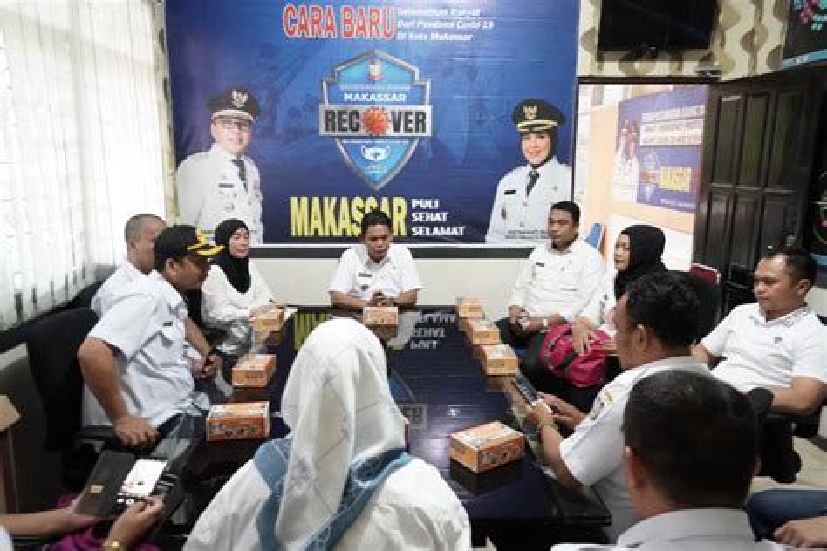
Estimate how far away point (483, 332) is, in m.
2.473
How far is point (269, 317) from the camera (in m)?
2.705
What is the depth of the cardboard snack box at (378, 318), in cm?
282.0
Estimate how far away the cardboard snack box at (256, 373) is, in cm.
199.1
